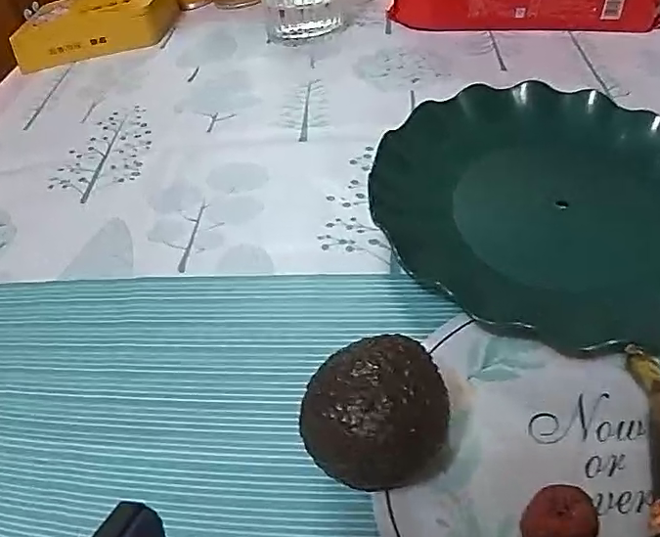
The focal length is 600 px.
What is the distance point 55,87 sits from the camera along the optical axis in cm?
56.8

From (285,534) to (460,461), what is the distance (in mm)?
85

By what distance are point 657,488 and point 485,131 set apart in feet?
0.89

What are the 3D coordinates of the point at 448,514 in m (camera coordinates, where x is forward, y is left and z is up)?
(0.238, -0.049, -0.105)

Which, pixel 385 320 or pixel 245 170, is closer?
pixel 385 320

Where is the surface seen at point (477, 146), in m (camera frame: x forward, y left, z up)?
(0.399, -0.099, 0.085)

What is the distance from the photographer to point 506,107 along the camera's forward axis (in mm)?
412

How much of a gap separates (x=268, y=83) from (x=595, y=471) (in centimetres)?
40.2

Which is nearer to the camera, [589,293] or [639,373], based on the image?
[639,373]

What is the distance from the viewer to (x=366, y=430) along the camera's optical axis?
0.21 meters

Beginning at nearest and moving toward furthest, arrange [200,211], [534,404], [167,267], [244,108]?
[534,404] < [167,267] < [200,211] < [244,108]

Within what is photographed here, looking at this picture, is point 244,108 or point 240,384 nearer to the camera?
point 240,384

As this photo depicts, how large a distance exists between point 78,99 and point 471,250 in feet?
1.36

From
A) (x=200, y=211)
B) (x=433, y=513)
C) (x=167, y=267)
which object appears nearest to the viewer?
(x=433, y=513)

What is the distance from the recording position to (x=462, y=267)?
0.32 m

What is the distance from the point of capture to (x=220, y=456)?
0.27 m

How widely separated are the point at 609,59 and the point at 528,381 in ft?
1.24

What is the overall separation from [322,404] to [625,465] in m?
0.14

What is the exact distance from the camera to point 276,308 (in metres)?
0.33

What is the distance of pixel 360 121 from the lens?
0.45 meters

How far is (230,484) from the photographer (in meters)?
0.26

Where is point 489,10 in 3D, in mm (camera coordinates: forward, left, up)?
(528, -145, 253)

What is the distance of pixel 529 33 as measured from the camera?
54.4cm
